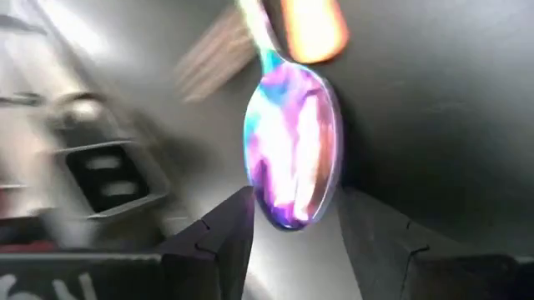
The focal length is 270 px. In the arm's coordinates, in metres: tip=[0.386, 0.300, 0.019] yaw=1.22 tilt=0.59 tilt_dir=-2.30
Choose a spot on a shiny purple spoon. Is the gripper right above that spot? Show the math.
Shiny purple spoon: at (294, 158)
Spot straight below the gripper: (297, 195)
Error right in the picture ≈ 0.002 m
Error up in the picture ≈ 0.017 m
Picture right, in the arm's axes = (cos(yaw), sin(yaw)) = (cos(1.22), sin(1.22)) = (0.344, 0.939)
Picture up, in the arm's axes = (-sin(yaw), cos(yaw)) = (-0.939, 0.344)
Move = error right · picture right + error up · picture up = 0.002 · (0.344, 0.939) + 0.017 · (-0.939, 0.344) = (-0.015, 0.008) m
Target = tip + move = (0.386, 0.300) + (-0.015, 0.008) = (0.371, 0.308) m
Length of the move = √((-0.015)² + 0.008²) = 0.017 m
Lined up (within 0.02 m)? 0.017 < 0.02, so yes
